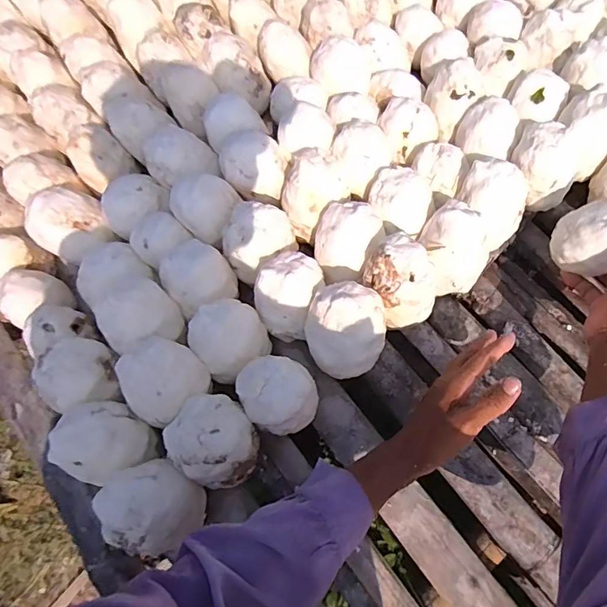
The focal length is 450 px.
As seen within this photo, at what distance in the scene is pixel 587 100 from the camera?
502 mm

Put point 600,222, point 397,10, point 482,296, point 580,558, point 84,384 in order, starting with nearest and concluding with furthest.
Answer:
point 580,558
point 600,222
point 84,384
point 482,296
point 397,10

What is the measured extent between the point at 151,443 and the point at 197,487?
68 mm

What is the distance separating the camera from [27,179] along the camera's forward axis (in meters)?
0.61

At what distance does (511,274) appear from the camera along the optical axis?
57.2 centimetres

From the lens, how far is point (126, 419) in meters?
0.48

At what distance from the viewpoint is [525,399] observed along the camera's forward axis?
47.3cm

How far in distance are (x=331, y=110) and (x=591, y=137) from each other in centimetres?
32.6

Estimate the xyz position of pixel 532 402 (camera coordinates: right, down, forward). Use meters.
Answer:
(0.262, 0.113, 0.471)

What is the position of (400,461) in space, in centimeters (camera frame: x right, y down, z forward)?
(8.8, 14.1, 38.6)

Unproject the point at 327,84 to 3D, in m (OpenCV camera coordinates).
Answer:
(0.041, -0.293, 0.634)

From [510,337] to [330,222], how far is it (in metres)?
0.23

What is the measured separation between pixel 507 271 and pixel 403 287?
20.6 centimetres

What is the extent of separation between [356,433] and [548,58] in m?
0.56

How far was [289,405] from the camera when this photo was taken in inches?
17.49

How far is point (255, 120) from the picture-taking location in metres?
0.61

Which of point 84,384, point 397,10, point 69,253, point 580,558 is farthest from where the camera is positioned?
point 397,10

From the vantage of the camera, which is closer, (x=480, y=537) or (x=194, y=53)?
(x=480, y=537)

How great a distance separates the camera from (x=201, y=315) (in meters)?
0.49

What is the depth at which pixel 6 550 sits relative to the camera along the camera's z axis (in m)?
1.20

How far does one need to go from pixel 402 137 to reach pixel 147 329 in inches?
14.94

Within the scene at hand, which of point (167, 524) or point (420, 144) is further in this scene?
point (420, 144)

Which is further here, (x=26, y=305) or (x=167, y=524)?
(x=26, y=305)
